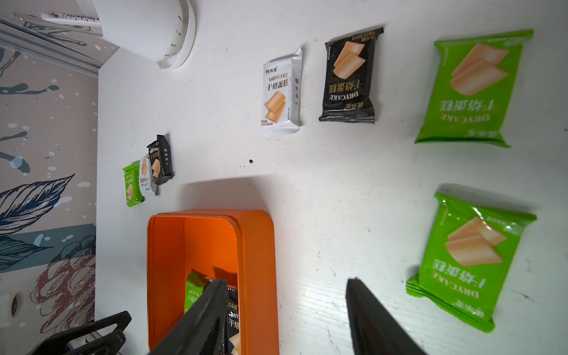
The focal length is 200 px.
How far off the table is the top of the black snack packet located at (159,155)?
Around 1.9 cm.

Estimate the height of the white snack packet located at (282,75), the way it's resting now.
Around 1.5 cm.

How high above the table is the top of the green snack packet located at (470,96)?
Around 1.5 cm.

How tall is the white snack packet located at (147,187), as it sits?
Around 1.7 cm.

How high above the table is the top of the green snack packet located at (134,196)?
Around 1.6 cm.

